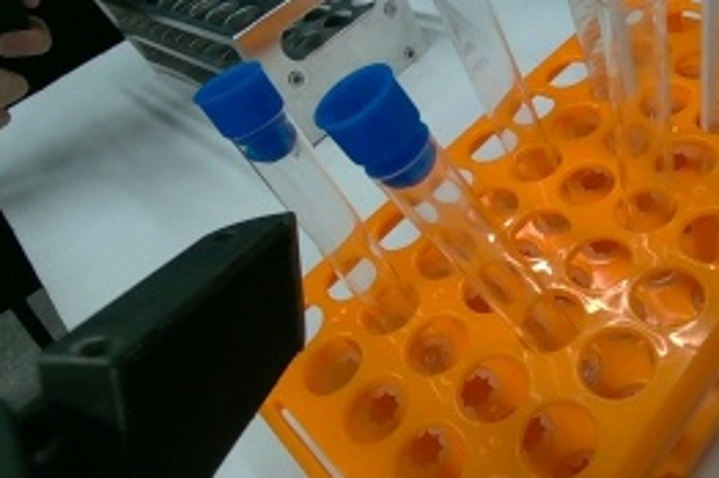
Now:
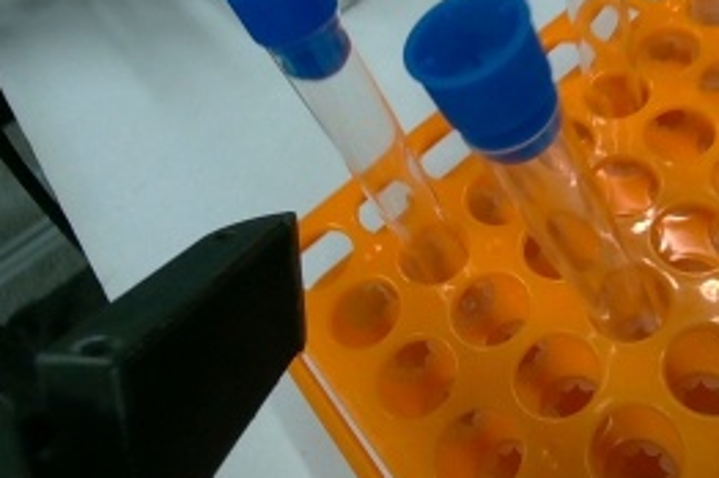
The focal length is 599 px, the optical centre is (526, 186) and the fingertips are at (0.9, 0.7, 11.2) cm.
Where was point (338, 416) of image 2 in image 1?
[309, 451]
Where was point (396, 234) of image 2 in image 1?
[359, 299]
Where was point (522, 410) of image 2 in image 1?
[463, 420]
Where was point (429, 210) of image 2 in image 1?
[385, 275]
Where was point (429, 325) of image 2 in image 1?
[385, 365]
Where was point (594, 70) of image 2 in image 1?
[516, 149]
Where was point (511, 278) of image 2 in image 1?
[453, 318]
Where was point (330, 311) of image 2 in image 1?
[305, 370]
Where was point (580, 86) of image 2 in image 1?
[505, 162]
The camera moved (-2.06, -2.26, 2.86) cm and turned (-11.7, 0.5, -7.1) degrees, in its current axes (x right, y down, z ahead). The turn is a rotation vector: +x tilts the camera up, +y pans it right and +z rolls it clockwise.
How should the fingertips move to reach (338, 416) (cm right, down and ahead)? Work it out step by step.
Same point in image 1: (309, 451)
Lens distortion: small
Corrected for the turn = (309, 451) rotated by (11.7, -0.5, 7.1) degrees = (294, 289)
Shift in y = 289 − 416 = -127 px
Pixels from centre = 289 − 186 = 103 px
Depth = (focal length × move down − pixels from centre × move ahead) / shift = (599 × (-2.26) − 103 × 2.86) / (-127) = (-1353.74 − 294.58) / (-127) = -1648.32 / (-127) = 13.0 cm
Right of the camera = (x − centre x) × depth / focal length = (338 − 526) × 13.0 / 599 = -4.1 cm
Down from the camera = (y − centre y) × depth / focal length = (416 − 186) × 13.0 / 599 = 5.0 cm
From the fingertips = (right, down, depth) − fingertips = (-4.1, 5.0, 13.0) − (0.9, 0.7, 11.2) = (-5.0, 4.3, 1.8) cm
Is that point where the fingertips would close? no
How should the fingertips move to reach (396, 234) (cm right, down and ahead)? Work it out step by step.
Same point in image 1: (359, 299)
Lens distortion: small
Corrected for the turn = (359, 299) rotated by (11.7, -0.5, 7.1) degrees = (351, 154)
Shift in y = 154 − 234 = -80 px
Pixels from centre = 154 − 186 = -32 px
Depth = (focal length × move down − pixels from centre × move ahead) / shift = (599 × (-2.26) − (-32) × 2.86) / (-80) = (-1353.74 − (-91.52)) / (-80) = -1262.22 / (-80) = 15.8 cm
Right of the camera = (x − centre x) × depth / focal length = (396 − 526) × 15.8 / 599 = -3.4 cm
Down from the camera = (y − centre y) × depth / focal length = (234 − 186) × 15.8 / 599 = 1.3 cm
From the fingertips = (right, down, depth) − fingertips = (-3.4, 1.3, 15.8) − (0.9, 0.7, 11.2) = (-4.3, 0.6, 4.6) cm
Is that point where the fingertips would close? no
